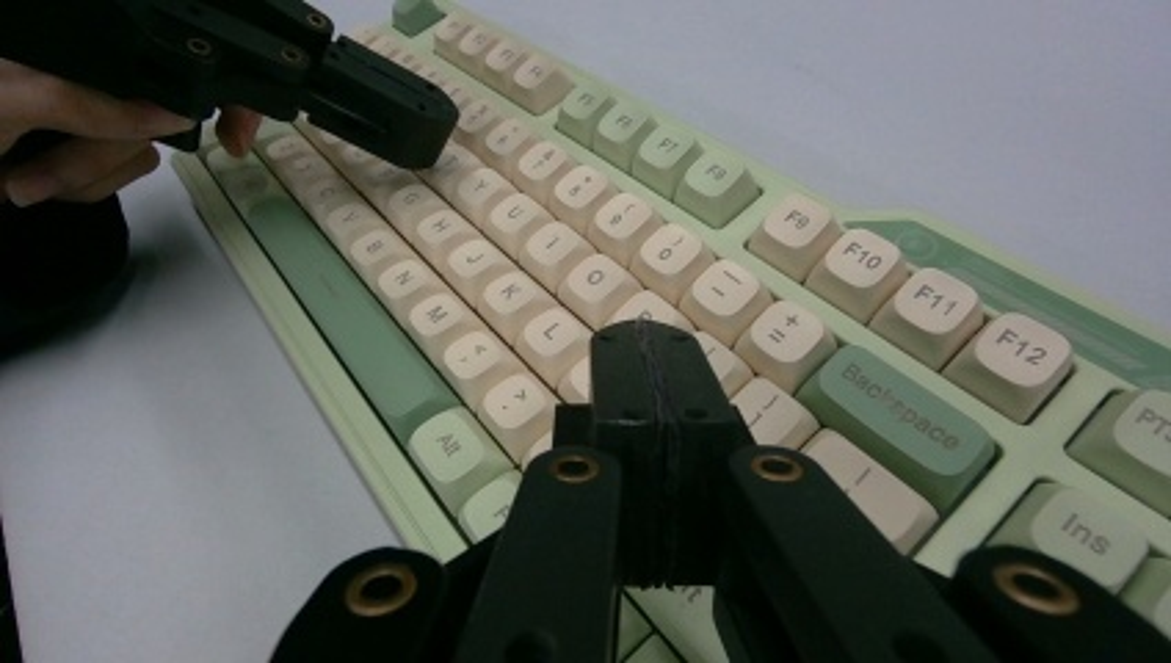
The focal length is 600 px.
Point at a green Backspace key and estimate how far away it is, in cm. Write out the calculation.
Position in the image: (898, 404)
Edge pixels: (873, 455), (924, 390)
Size in the image = √((924 - 873)² + (455 - 390)²) = 83 px
Physical size ≈ 1.7 cm
Depth = focal length · physical size / size in the image = 600 · 1.7 / 83 = 12.3 cm
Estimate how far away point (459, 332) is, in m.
0.160
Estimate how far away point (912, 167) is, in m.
0.212
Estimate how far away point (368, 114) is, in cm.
17.2
